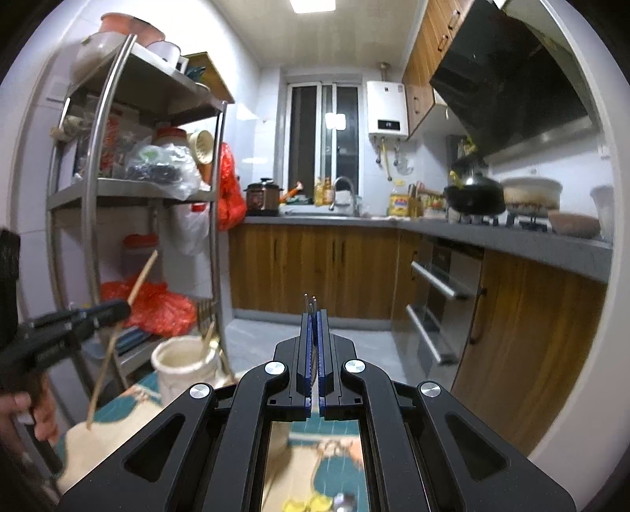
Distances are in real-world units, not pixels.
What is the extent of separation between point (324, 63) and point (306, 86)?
1.081ft

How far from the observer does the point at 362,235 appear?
1.574 metres

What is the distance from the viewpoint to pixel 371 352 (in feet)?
4.561

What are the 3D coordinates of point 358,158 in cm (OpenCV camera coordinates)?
(41.3, -96.3, 214.0)

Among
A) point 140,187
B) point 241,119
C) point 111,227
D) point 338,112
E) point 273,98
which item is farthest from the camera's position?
point 338,112

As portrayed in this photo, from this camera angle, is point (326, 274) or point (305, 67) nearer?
point (326, 274)

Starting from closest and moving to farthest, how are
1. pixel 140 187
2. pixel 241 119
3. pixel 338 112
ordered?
pixel 140 187 < pixel 241 119 < pixel 338 112

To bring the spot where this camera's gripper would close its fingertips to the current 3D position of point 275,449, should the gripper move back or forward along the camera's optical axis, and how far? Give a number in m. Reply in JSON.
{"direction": "forward", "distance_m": 0.093}

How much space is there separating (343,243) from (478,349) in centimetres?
120.6

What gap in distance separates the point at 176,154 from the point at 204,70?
36.4 centimetres

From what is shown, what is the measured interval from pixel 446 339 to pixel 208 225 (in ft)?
3.736

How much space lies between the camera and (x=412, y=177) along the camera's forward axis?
193.0 centimetres

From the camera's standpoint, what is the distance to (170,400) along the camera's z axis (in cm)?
20.9

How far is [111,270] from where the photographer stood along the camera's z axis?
0.686m

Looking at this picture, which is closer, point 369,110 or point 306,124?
point 369,110

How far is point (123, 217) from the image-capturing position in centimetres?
73.7

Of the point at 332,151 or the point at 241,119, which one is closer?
the point at 241,119

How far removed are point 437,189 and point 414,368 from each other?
55.49 inches

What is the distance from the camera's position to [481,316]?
18.58 inches

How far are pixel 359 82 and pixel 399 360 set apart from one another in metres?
2.522

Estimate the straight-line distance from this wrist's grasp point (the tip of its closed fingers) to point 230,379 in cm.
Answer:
20.0

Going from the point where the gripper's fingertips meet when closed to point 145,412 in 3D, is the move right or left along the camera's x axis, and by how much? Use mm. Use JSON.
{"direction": "left", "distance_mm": 268}

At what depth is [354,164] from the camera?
2.161 m

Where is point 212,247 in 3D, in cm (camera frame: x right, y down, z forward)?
(-39.9, -5.0, 87.9)

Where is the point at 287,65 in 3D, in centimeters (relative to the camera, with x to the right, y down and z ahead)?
(-28.8, -199.6, 188.6)

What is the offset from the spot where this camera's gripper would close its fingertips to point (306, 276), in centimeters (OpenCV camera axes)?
(-6.5, 7.5, 154.3)

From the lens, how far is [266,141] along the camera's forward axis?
6.458 feet
